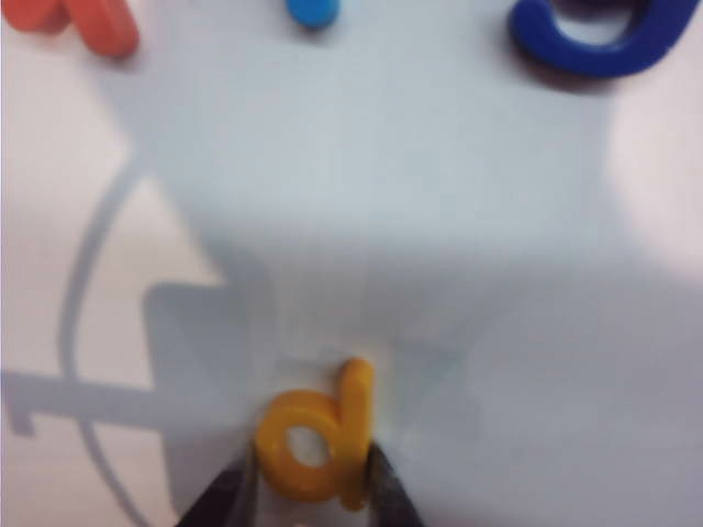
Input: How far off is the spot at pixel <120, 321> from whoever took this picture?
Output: 0.100 m from the camera.
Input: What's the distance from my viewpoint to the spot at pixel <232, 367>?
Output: The spot at pixel <232, 367> sits about 0.099 m away.
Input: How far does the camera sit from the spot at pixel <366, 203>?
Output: 0.082 m from the camera.
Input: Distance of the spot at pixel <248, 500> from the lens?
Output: Depth: 0.089 m.
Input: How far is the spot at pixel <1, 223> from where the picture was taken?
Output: Depth: 0.096 m.
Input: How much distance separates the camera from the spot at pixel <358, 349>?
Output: 0.093 m or so.
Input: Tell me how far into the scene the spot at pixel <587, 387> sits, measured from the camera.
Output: Around 0.087 m.
